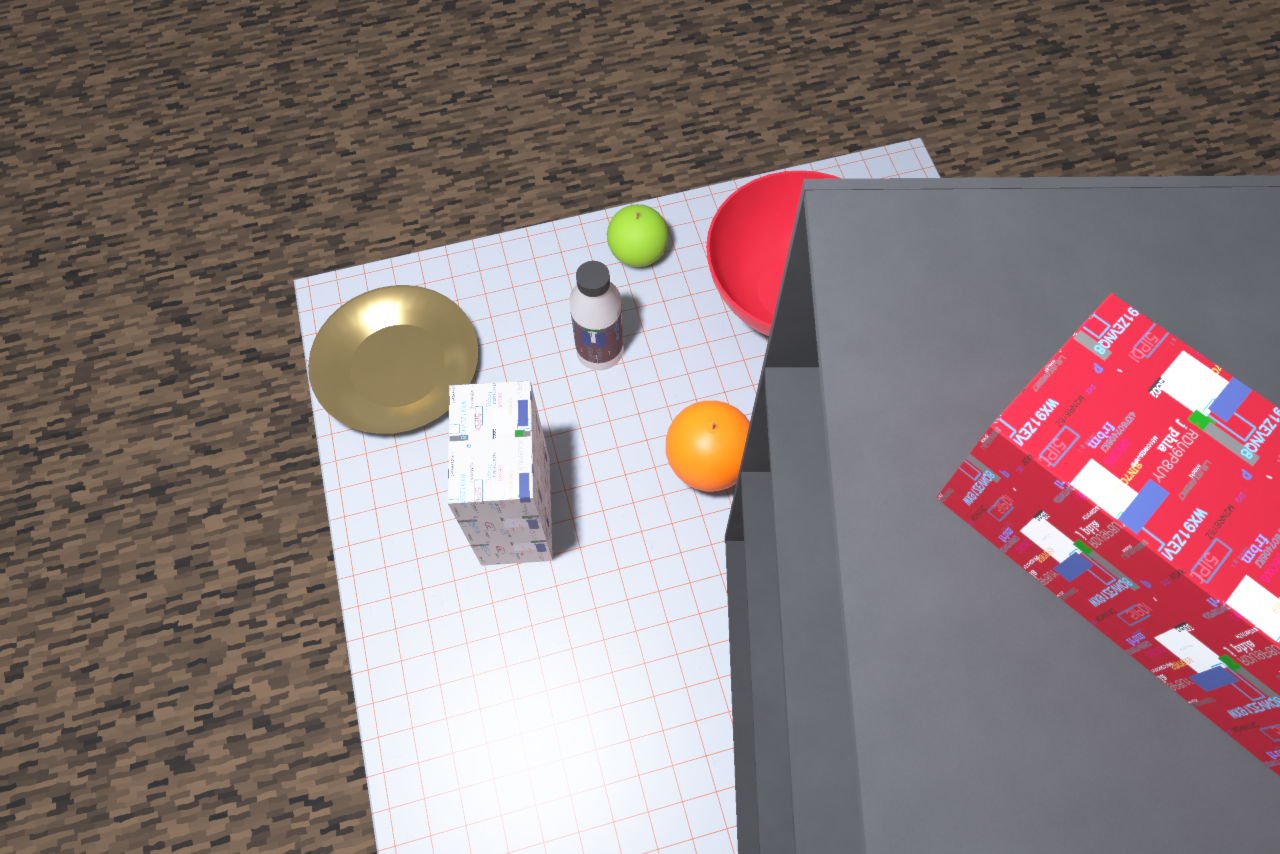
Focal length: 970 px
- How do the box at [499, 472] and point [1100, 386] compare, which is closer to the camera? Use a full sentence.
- Between the box at [499, 472] and point [1100, 386], the one that comes first in depth is point [1100, 386].
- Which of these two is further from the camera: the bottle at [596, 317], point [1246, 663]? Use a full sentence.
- Depth comparison of the bottle at [596, 317] and point [1246, 663]: the farther is the bottle at [596, 317].
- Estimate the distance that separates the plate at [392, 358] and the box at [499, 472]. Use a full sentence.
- A straight line from the plate at [392, 358] to the box at [499, 472] would be 11 inches long.
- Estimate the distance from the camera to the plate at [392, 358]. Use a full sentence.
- In this image, the depth of the plate at [392, 358] is roughly 38 inches.
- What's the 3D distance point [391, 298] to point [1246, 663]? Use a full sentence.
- Point [1246, 663] lies at a distance from point [391, 298] of about 33 inches.
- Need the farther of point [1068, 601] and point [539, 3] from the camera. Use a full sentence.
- Comparing point [539, 3] and point [1068, 601], the more distant object is point [539, 3].
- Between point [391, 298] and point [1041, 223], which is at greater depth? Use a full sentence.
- Of the two, point [391, 298] and point [1041, 223], the farther is point [391, 298].
